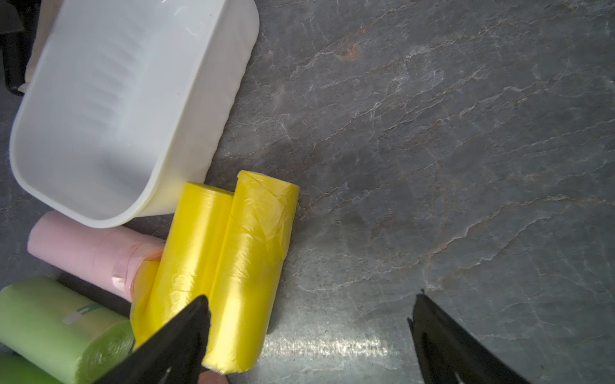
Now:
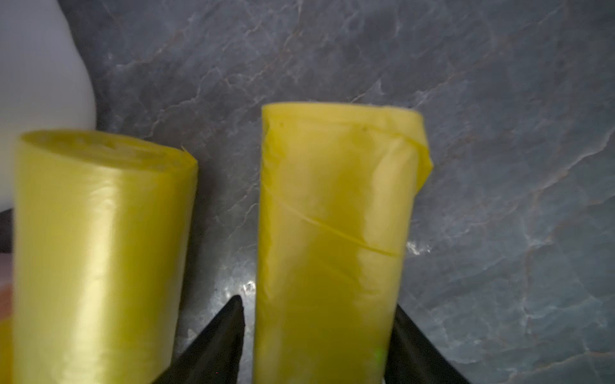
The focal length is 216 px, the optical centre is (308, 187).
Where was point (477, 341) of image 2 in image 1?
[396, 352]
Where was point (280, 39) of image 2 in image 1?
[303, 157]
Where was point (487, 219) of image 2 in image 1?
[402, 265]
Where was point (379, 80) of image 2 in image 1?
[346, 182]
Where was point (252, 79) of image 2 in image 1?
[287, 172]
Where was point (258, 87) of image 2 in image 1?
[289, 176]
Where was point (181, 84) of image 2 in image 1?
[255, 169]
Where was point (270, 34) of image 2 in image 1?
[299, 155]
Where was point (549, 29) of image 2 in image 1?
[430, 172]
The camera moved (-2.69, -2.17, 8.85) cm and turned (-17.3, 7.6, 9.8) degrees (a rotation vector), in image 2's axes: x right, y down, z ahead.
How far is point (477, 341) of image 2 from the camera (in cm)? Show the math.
In image 1: (396, 352)
Lens distortion: small, but non-square pixels can throw off triangulation
Depth ≈ 10.7 cm
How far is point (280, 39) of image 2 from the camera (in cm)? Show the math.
In image 1: (303, 157)
Lens distortion: small, but non-square pixels can throw off triangulation
Depth ≈ 9.0 cm
